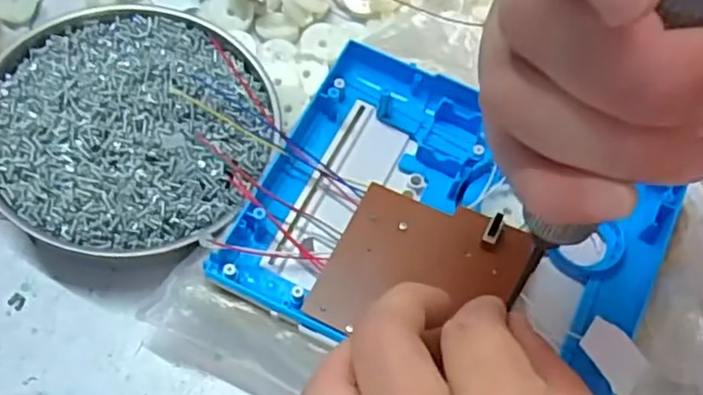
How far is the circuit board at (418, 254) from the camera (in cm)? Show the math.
Opposite edges: (326, 260), (528, 259)
Real size ≈ 8.2 cm
Size in pixels = √((528 − 326)² + (260 − 259)²) = 202 px
Focal length ≈ 670 px
Depth = focal length × real size ÷ size in pixels = 670 × 8.2 ÷ 202 = 27.2 cm
